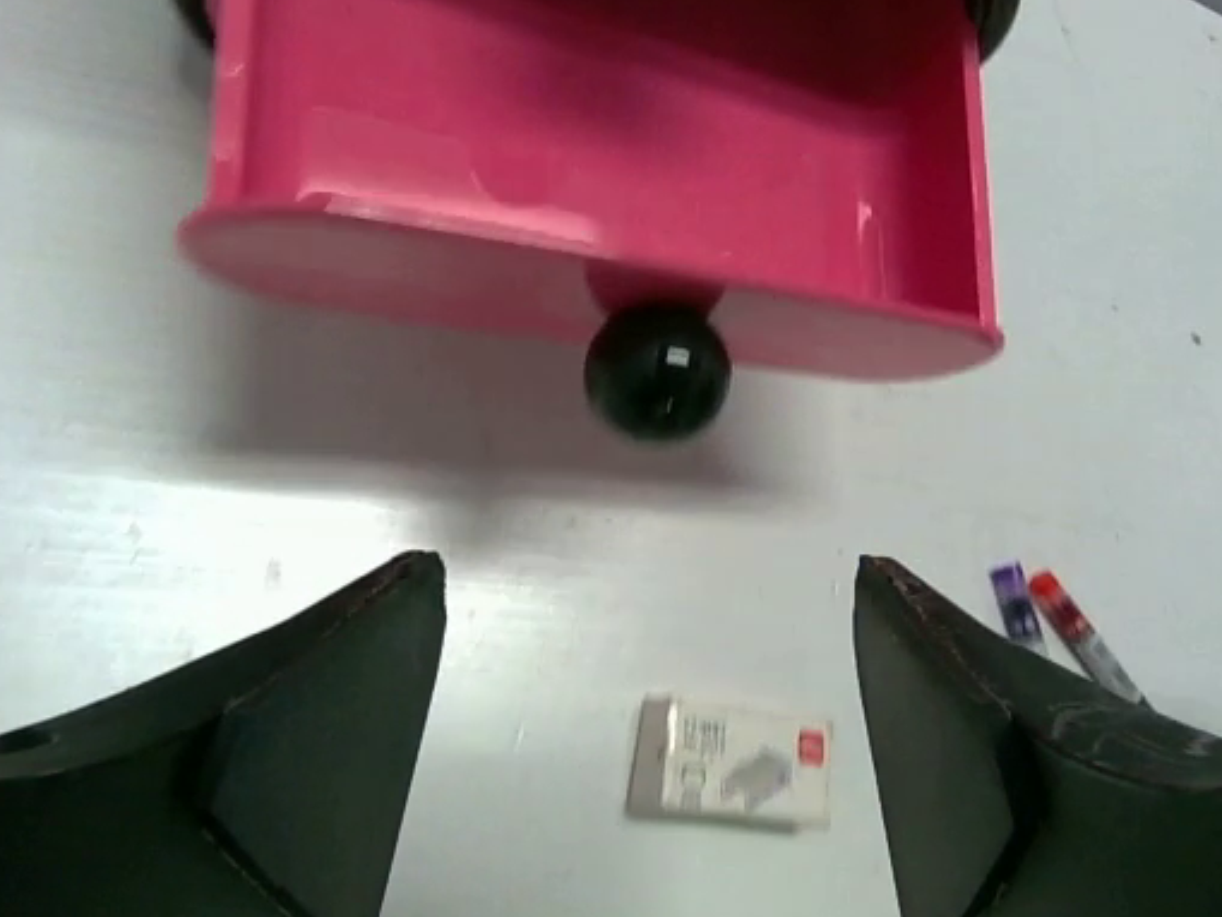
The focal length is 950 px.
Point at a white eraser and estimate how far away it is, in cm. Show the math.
Position in the image: (733, 762)
Opposite edges: (636, 755), (830, 770)
Size in the image = sqrt((830 - 636)^2 + (770 - 755)^2) = 195 px
Real size: about 5.7 cm
Depth = focal length * real size / size in the image = 950 * 5.7 / 195 = 27.8 cm
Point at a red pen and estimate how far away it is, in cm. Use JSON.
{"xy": [1081, 637], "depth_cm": 34.1}
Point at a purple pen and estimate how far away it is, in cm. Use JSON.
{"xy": [1014, 601], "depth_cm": 33.3}
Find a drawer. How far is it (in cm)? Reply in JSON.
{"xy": [603, 152], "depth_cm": 22.0}
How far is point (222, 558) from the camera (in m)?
0.22
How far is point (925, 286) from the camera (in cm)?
23.9
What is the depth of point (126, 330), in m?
0.23
